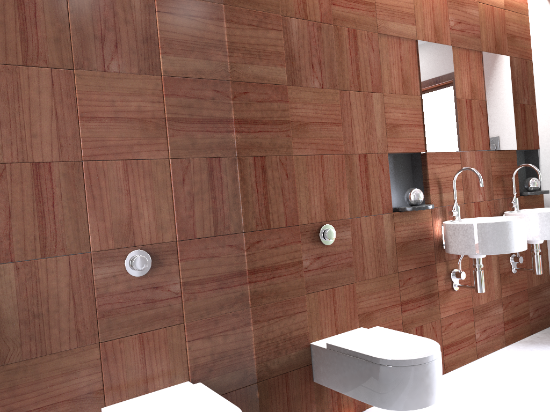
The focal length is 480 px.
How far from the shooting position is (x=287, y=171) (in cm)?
170

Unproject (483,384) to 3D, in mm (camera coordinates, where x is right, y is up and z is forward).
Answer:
(493, -424, 1128)

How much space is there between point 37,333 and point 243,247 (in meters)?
0.81

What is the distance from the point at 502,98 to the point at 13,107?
4.70 feet

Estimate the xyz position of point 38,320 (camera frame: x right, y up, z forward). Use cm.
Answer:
(-77, -37, 155)

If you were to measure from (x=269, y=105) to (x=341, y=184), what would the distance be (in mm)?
478

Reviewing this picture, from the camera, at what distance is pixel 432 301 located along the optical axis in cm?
123

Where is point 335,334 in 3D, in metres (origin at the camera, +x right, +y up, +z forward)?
(0.20, -0.42, 1.56)

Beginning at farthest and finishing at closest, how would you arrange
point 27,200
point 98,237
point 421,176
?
point 98,237 > point 27,200 > point 421,176

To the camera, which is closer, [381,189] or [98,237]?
[381,189]

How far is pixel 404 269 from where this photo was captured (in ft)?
4.26

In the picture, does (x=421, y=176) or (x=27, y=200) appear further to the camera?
(x=27, y=200)

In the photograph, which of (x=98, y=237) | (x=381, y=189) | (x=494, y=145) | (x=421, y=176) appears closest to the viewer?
(x=494, y=145)

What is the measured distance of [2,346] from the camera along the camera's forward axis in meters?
1.50

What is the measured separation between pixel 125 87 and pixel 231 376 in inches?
47.3

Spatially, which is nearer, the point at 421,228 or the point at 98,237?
the point at 421,228

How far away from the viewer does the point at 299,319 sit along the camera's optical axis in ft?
5.62

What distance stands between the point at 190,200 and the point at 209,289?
1.18ft

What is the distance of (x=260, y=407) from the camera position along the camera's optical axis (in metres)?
1.99

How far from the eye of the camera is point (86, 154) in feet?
5.43

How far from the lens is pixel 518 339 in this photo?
1.05 m

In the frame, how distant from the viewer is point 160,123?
1812mm

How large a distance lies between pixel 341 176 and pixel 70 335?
1.05 m
